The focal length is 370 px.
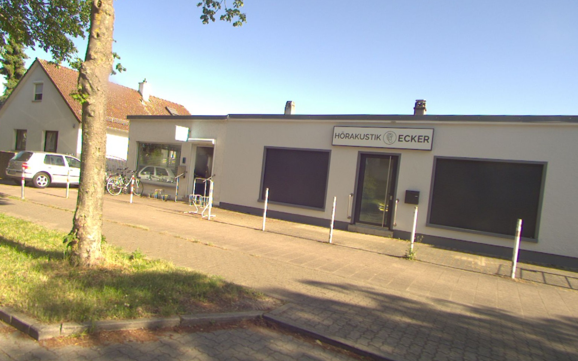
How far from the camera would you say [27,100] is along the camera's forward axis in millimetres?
21268

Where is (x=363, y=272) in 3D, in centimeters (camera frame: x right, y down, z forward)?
(130, 155, 648)

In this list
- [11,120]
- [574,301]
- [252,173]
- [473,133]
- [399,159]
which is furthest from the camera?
[11,120]

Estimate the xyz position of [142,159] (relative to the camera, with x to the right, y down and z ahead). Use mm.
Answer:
(-6808, -944, 16893)

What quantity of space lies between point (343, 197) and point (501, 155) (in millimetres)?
4403

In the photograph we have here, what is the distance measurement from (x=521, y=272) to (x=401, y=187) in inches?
150

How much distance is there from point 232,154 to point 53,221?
699 centimetres

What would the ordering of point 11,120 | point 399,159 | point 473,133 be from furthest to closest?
point 11,120 > point 399,159 > point 473,133

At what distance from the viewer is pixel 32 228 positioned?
666cm

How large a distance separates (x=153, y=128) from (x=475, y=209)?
12.9 metres

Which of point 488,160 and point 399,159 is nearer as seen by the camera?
point 488,160

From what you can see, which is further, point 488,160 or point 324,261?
point 488,160

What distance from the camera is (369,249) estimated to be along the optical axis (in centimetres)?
877

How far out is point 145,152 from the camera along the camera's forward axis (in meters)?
17.2

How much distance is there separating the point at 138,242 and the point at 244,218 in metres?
5.58

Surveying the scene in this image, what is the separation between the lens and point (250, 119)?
13559 millimetres

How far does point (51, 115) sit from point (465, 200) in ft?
67.9

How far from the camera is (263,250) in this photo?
7380 millimetres

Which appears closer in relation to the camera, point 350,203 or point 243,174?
point 350,203

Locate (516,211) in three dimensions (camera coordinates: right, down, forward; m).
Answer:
(5.83, 0.77, 9.74)

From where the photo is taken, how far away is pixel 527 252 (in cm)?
953

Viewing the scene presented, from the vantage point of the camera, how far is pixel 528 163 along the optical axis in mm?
9642

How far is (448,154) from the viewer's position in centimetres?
1051
